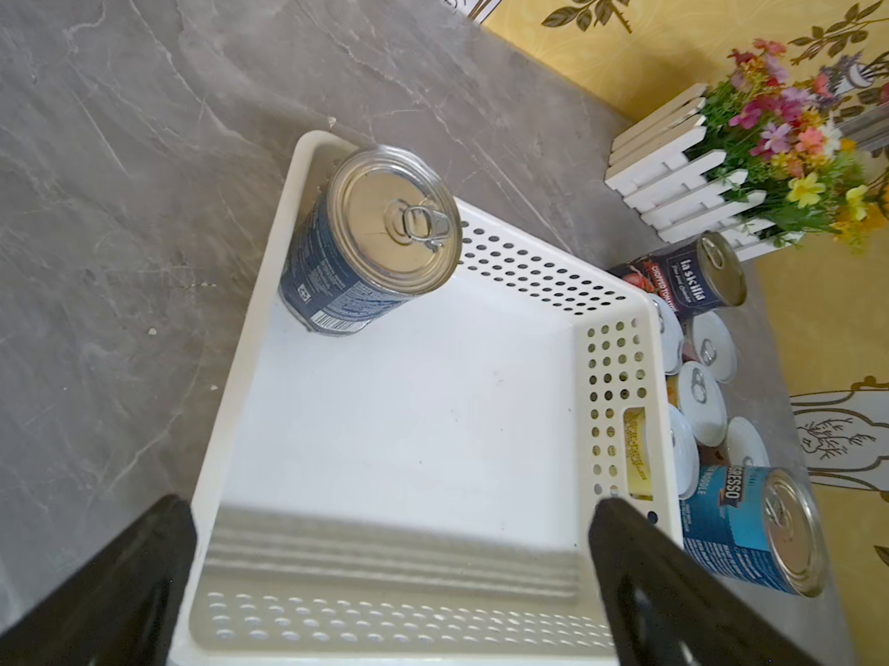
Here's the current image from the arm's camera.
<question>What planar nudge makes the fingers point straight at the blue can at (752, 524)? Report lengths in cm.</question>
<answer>28.2 right; 21.3 down</answer>
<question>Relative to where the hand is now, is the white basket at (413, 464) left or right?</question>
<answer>right</answer>
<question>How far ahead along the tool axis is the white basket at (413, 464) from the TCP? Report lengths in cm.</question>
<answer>16.3</answer>
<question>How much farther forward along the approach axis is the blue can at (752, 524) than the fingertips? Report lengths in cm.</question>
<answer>14.6</answer>
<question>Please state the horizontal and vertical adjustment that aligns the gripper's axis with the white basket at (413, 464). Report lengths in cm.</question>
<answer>2.2 right; 17.0 down</answer>
